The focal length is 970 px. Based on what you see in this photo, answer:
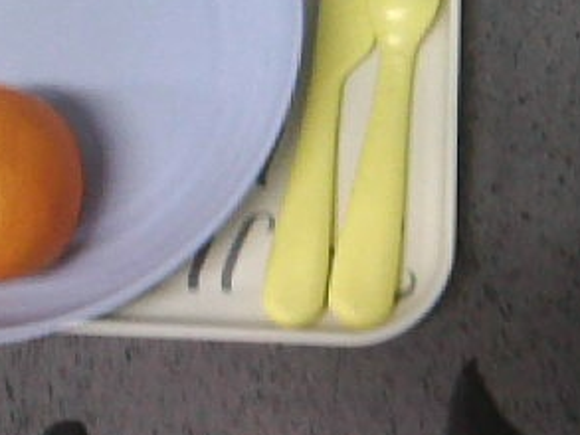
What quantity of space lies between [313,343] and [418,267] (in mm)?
43

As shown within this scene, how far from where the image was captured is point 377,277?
328mm

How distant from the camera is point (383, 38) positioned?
0.346 meters

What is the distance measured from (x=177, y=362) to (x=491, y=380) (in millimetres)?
107

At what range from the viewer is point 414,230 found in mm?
331

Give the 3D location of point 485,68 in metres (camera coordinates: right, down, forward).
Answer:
(0.069, -0.052, 0.345)

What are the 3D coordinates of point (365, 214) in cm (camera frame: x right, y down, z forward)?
(2.6, -0.1, 33.4)

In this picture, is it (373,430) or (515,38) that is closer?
(373,430)

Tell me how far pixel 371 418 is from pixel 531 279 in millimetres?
70

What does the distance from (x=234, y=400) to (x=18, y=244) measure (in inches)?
3.55

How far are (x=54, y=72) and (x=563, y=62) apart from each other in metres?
0.187

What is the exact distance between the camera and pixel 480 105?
1.122 feet

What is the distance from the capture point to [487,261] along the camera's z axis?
0.329 meters

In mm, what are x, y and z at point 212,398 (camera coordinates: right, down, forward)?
(-27, 62, 334)

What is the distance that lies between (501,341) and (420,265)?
0.036 metres

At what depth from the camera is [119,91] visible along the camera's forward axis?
1.198 ft

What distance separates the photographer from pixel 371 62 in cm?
34.9

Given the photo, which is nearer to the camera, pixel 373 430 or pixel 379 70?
pixel 373 430

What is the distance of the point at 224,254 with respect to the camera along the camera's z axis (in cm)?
34.3

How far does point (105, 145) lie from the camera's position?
1.186 feet

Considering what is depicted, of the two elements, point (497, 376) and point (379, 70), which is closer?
point (497, 376)
